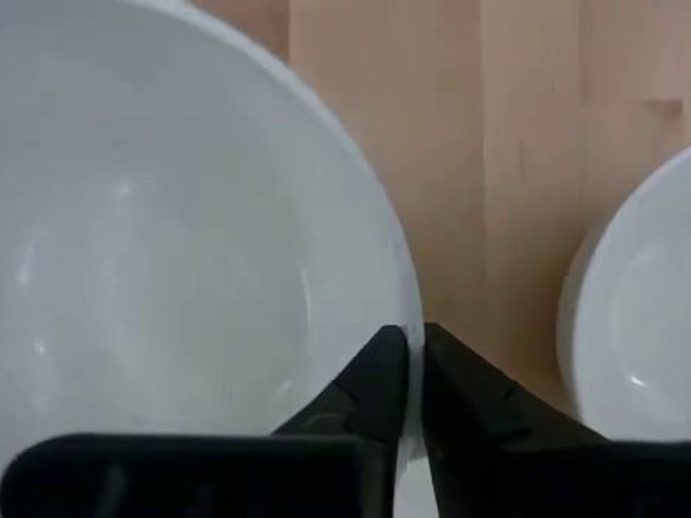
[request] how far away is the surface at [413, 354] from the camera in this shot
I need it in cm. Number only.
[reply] 9.6
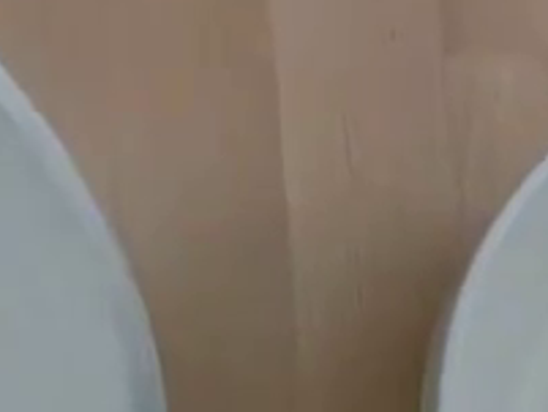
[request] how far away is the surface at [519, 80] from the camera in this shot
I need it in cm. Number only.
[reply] 27.3
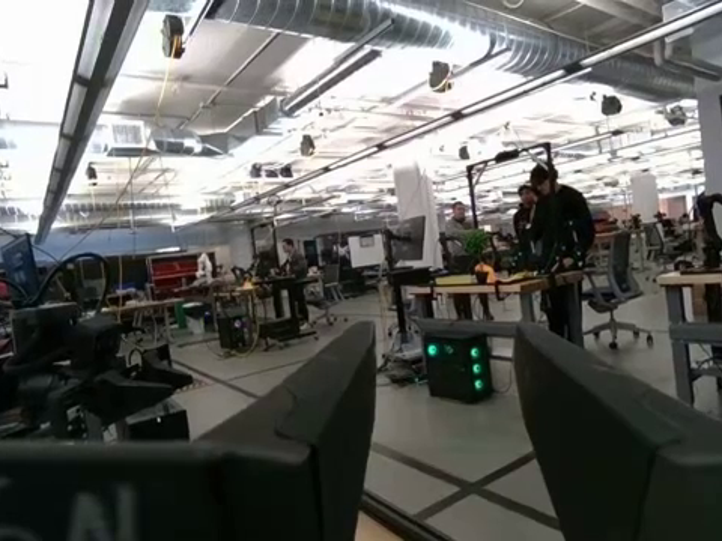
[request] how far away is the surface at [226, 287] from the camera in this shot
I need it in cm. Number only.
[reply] 601.0
